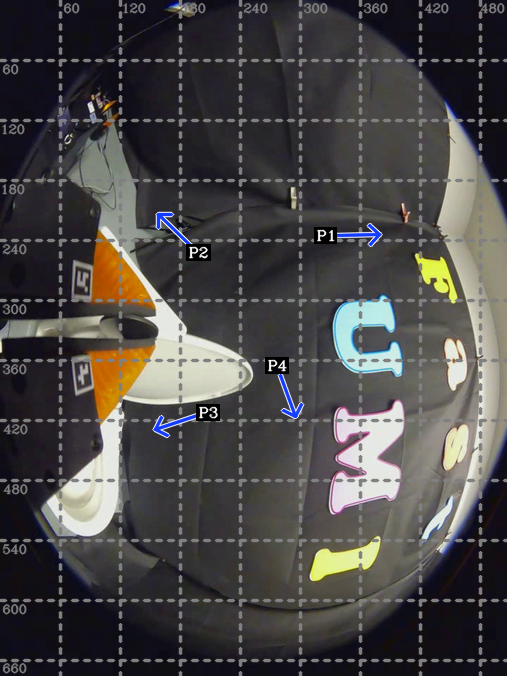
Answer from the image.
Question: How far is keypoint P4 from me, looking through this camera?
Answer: About 69.0 cm.

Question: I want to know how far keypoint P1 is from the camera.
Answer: About 85.7 cm.

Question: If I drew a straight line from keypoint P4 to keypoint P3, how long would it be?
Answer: About 59.0 cm.

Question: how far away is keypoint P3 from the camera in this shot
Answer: About 76.1 cm.

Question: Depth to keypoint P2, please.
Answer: About 98.1 cm.

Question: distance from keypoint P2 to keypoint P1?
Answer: About 127.0 cm.

